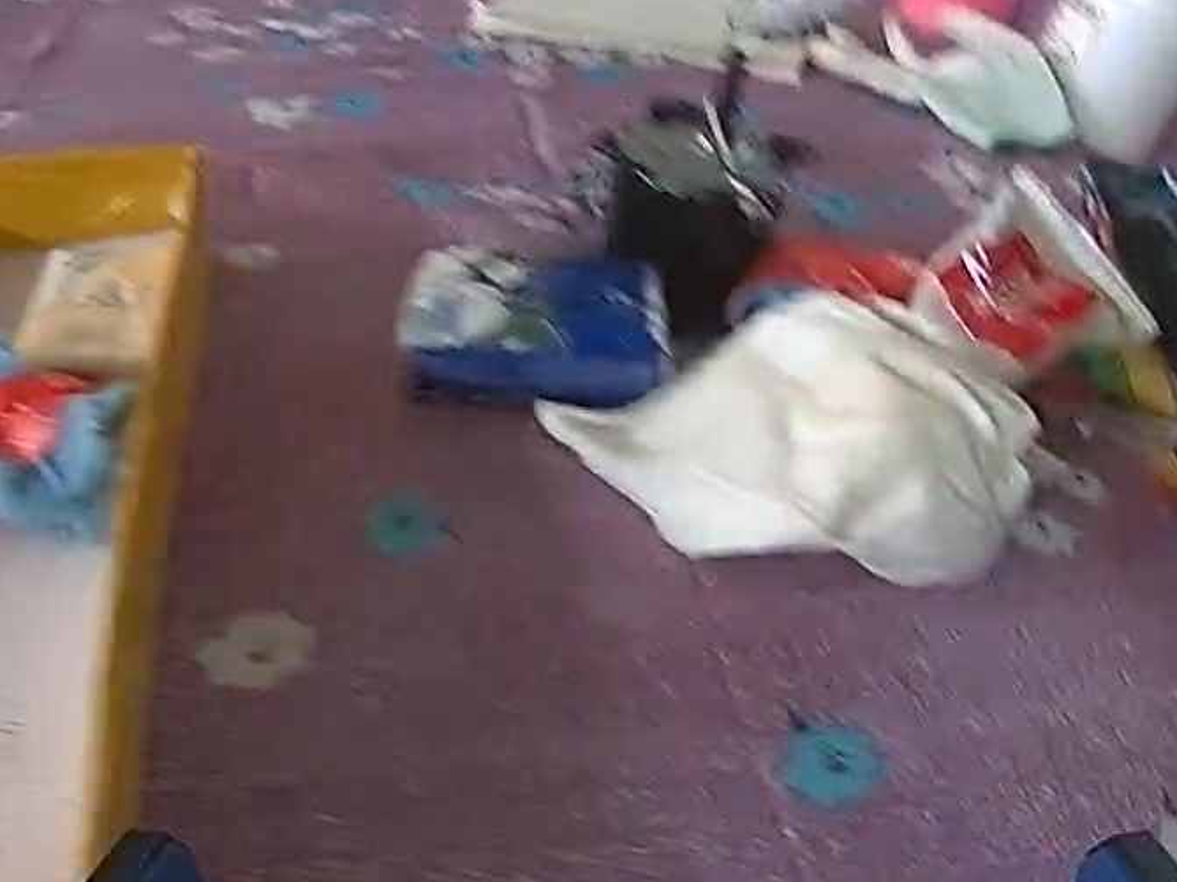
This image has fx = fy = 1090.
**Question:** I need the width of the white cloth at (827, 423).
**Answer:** 10.6 centimetres

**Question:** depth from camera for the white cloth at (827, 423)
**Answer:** 25.9 centimetres

